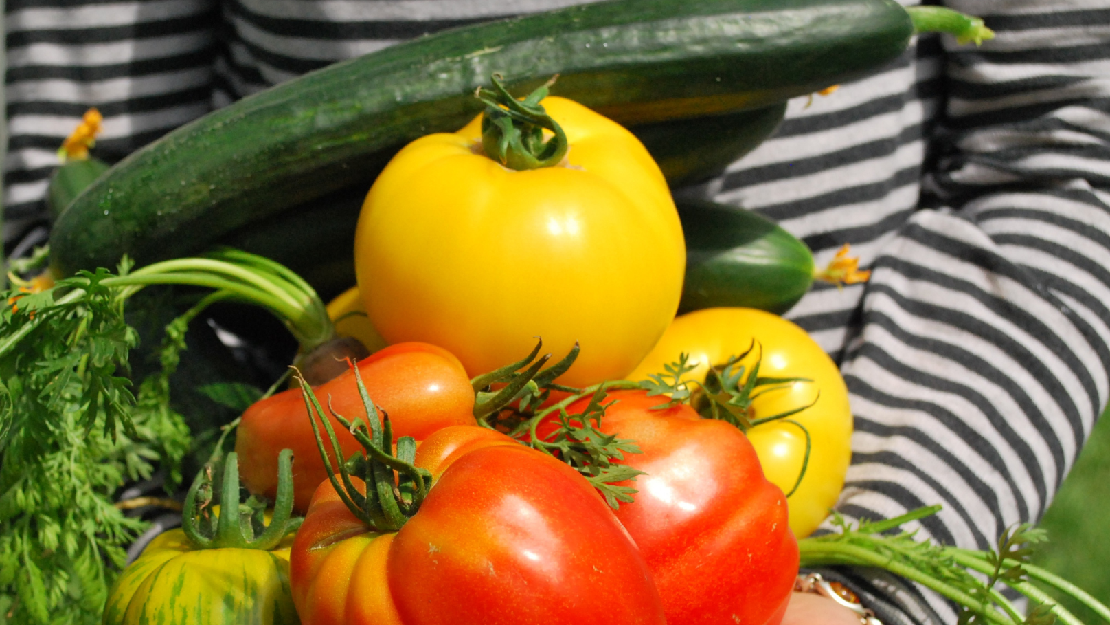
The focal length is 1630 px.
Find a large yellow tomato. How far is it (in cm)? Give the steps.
Location: (523, 249)
Edges: (356, 243), (683, 254)
Size in the image = √((683 - 356)² + (254 - 243)²) = 327 px
Physical size ≈ 10.2 cm
Depth = focal length · physical size / size in the image = 1630 · 10.2 / 327 = 50.8 cm
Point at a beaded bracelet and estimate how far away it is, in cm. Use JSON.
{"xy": [867, 621], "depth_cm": 56.2}
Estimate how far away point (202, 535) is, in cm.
51.1
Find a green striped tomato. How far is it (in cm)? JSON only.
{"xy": [194, 624], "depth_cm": 48.6}
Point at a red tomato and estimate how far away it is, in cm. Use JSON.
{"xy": [488, 602], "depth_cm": 44.6}
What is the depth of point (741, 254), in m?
0.586
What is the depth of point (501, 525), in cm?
44.8
